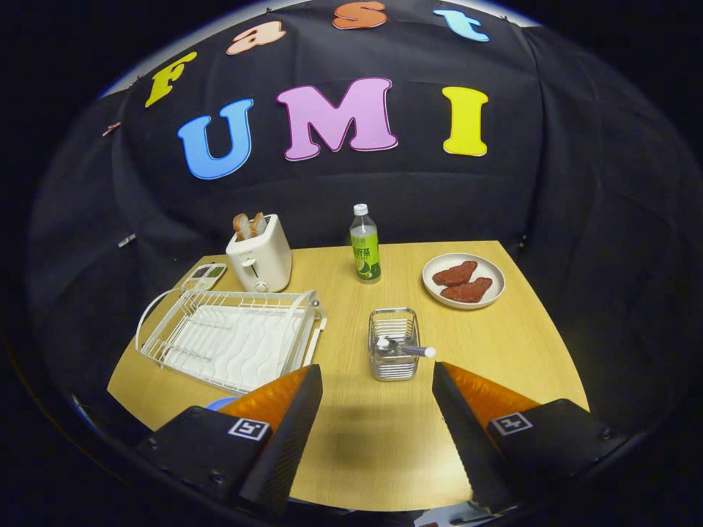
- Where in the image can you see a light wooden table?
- (358, 431)
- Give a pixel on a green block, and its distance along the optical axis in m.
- not found
